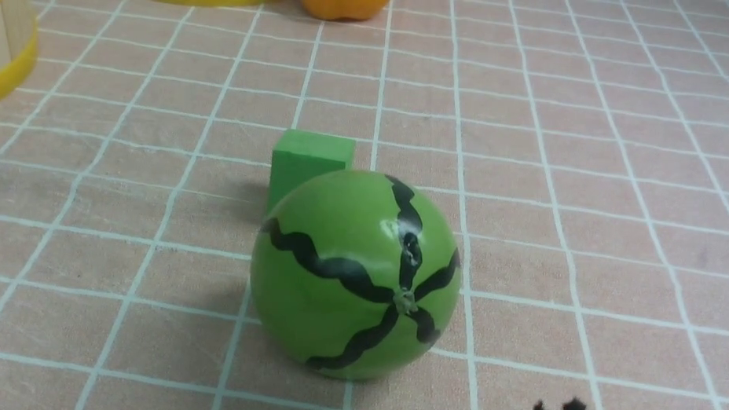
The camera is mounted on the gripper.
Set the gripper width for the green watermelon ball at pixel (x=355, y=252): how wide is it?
About 73 millimetres across.
